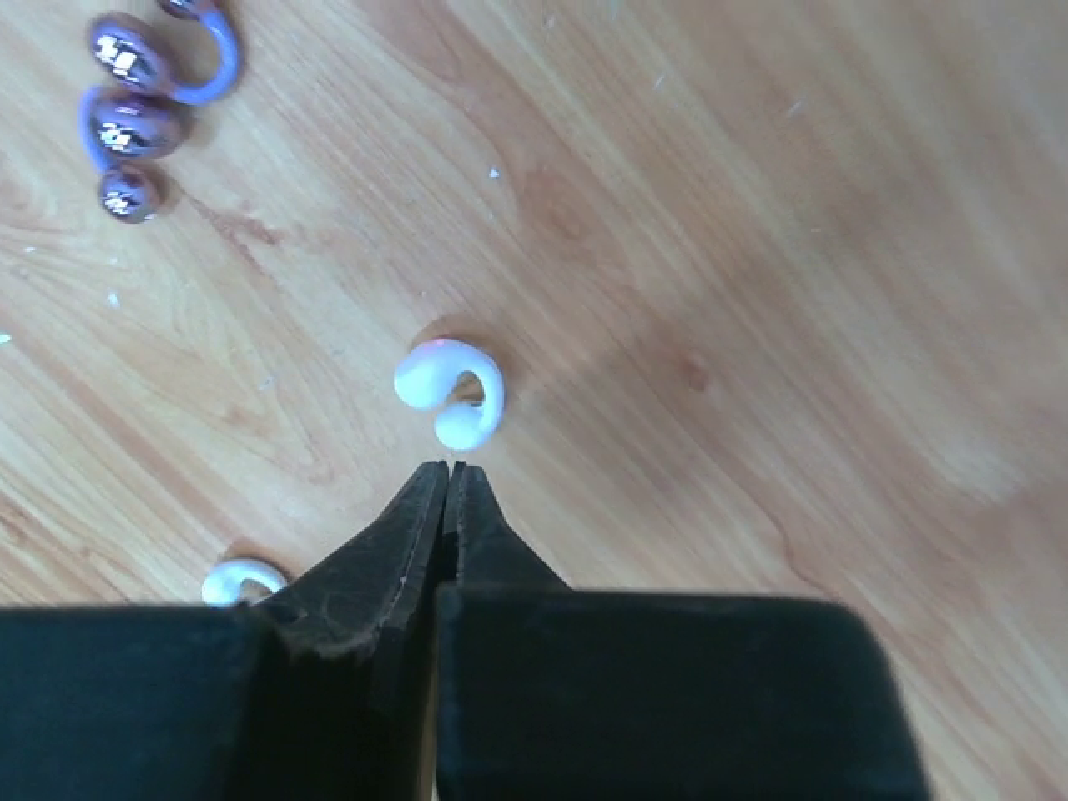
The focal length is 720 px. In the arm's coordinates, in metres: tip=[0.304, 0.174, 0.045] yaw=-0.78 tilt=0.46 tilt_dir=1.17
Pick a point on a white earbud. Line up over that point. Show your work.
White earbud: pixel (431, 374)
Going straight down, the gripper lands at: (468, 417)
Offset right in the image ≈ -0.008 m
Offset up in the image ≈ 0.013 m
Image right, in the arm's axes = (cos(yaw), sin(yaw)) = (cos(-0.78), sin(-0.78)) = (0.711, -0.703)
Image up, in the arm's axes = (-sin(yaw), cos(yaw)) = (0.703, 0.711)
Move = offset right × image right + offset up × image up = -0.008 × (0.711, -0.703) + 0.013 × (0.703, 0.711) = (0.003, 0.015) m
Goal = tip + move = (0.304, 0.174) + (0.003, 0.015) = (0.307, 0.189) m
Length of the move = √(0.003² + 0.015²) = 0.015 m
Lined up to begin with (within 0.02 m)? 0.015 < 0.02, so yes
